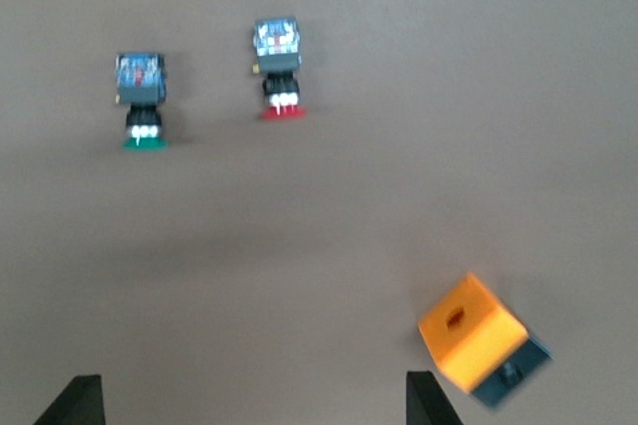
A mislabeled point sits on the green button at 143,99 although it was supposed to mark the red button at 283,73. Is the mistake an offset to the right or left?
Left.
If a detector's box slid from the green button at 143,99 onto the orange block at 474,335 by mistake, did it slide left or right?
Right.
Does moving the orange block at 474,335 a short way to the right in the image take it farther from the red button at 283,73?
Yes.
